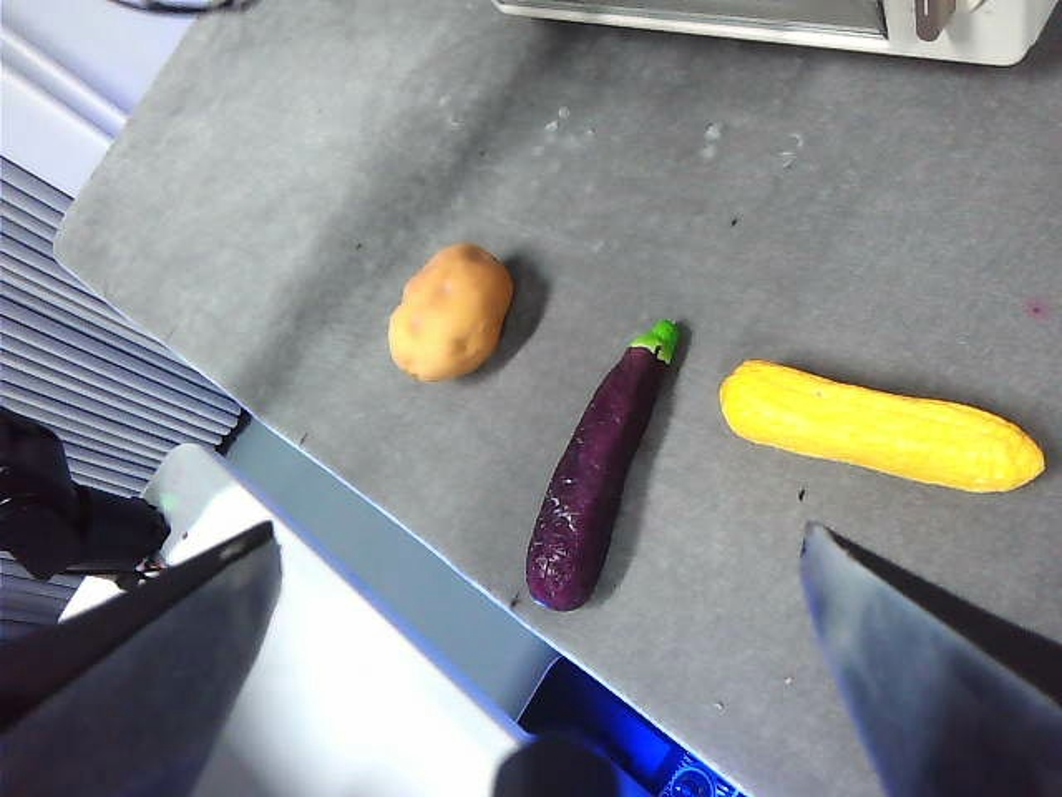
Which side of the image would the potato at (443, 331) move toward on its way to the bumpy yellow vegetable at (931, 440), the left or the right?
right
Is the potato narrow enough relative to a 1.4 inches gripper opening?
no
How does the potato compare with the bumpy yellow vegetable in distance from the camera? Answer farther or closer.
farther
